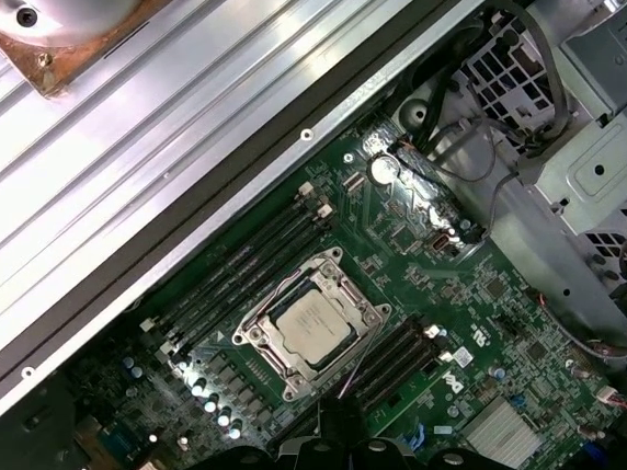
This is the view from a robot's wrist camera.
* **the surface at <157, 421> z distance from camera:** 30.8 centimetres.
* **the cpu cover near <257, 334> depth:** 30.9 centimetres.
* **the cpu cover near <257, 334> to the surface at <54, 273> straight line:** 16.5 centimetres.
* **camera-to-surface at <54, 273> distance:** 32.7 centimetres.
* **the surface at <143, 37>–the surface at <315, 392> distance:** 29.7 centimetres.
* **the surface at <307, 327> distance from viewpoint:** 30.9 centimetres.
